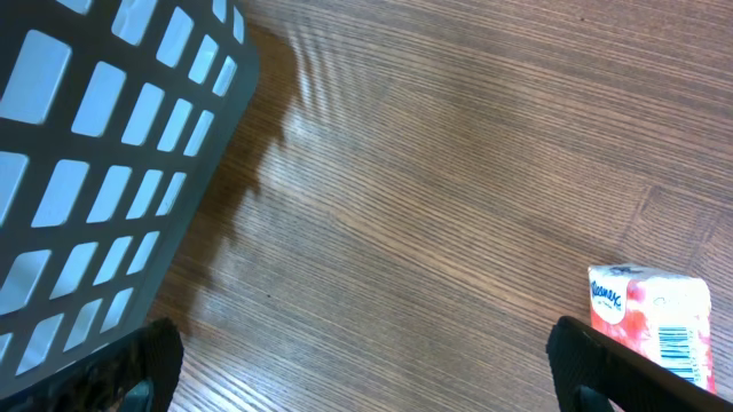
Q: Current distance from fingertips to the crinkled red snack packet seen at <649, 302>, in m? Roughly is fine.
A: 0.14m.
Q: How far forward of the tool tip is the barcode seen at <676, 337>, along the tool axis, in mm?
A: 48mm.
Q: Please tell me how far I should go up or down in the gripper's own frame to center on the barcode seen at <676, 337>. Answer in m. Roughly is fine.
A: 0.05m down.
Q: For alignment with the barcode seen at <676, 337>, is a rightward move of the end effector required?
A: Yes.
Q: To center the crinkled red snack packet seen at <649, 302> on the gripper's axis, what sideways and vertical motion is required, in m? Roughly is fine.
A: 0.13m right, 0.04m down.
